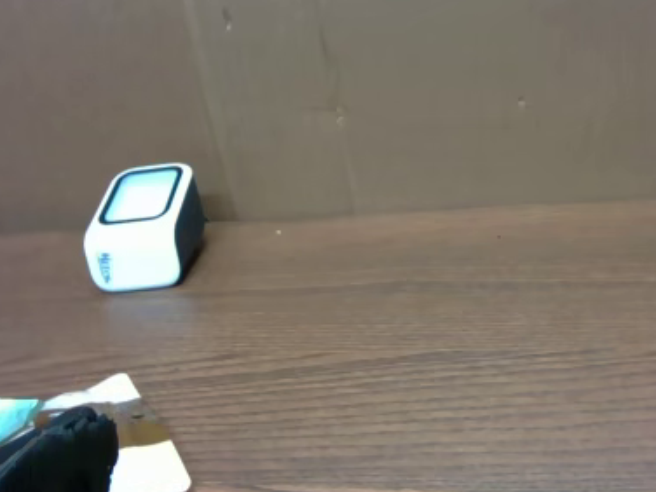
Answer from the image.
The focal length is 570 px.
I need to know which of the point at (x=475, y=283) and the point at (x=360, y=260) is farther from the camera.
the point at (x=360, y=260)
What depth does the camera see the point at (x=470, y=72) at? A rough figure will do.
551 millimeters
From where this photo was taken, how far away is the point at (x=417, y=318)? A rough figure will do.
447 millimeters
